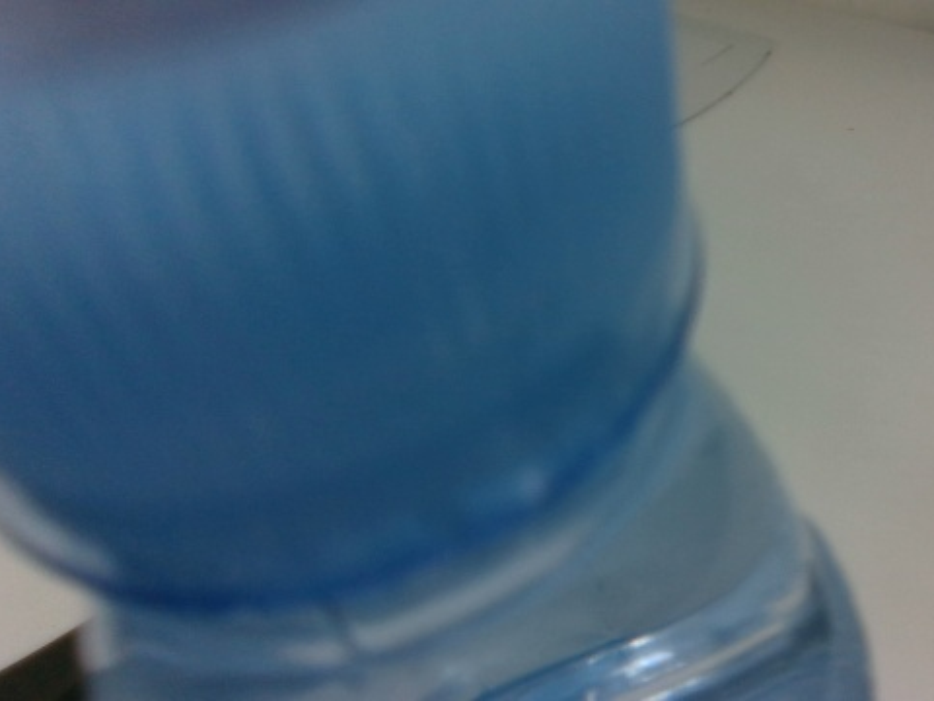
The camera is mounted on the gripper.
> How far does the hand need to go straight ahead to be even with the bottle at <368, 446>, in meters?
0.120 m
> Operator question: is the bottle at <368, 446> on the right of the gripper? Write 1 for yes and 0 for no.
0
